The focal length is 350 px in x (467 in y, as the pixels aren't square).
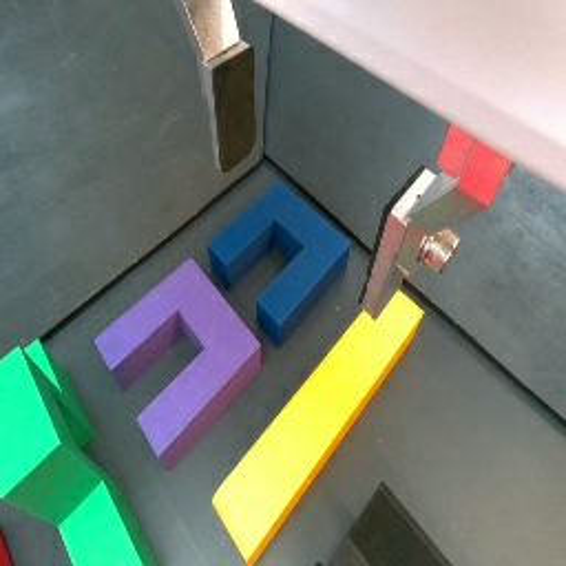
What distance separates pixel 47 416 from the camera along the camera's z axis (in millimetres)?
186

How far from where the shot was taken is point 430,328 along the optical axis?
327 mm

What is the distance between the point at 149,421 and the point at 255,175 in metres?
0.254

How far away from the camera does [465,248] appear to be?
1.042 ft

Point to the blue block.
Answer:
(306, 275)

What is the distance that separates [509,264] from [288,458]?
0.229 meters

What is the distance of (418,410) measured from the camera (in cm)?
29.1

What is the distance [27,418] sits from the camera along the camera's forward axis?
0.186 meters

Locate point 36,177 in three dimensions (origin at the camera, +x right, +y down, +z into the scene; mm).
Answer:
(-214, -72, 306)

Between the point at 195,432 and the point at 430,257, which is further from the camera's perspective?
the point at 195,432

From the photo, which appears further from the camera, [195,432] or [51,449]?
[195,432]

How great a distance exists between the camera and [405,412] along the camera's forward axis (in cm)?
29.0

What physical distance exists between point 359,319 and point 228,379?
113 millimetres

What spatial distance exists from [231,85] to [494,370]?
29.2 cm

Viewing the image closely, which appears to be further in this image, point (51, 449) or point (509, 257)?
point (509, 257)

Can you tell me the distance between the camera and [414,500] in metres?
0.259

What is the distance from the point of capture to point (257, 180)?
1.382ft

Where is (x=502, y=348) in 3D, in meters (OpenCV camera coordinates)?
(0.199, 0.041, 0.301)
